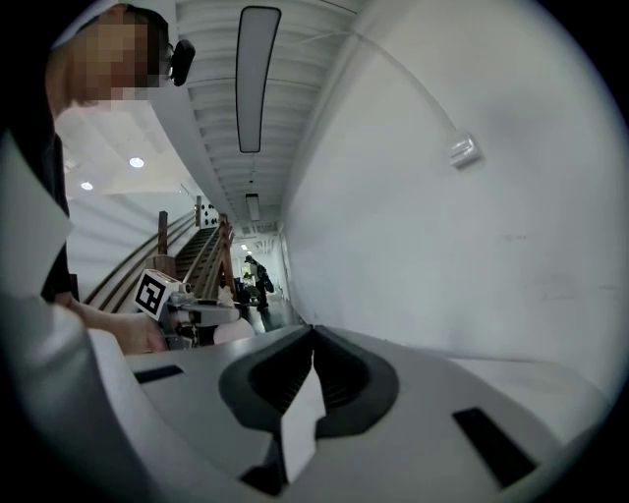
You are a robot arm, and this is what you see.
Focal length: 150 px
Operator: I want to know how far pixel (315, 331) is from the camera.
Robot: Roughly 0.3 feet
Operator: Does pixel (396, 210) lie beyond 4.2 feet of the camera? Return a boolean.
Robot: False
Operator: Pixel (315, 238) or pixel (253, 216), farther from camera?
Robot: Pixel (253, 216)
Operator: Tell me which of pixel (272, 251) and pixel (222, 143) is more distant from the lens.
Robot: Pixel (272, 251)
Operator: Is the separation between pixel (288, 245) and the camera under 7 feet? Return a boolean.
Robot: False
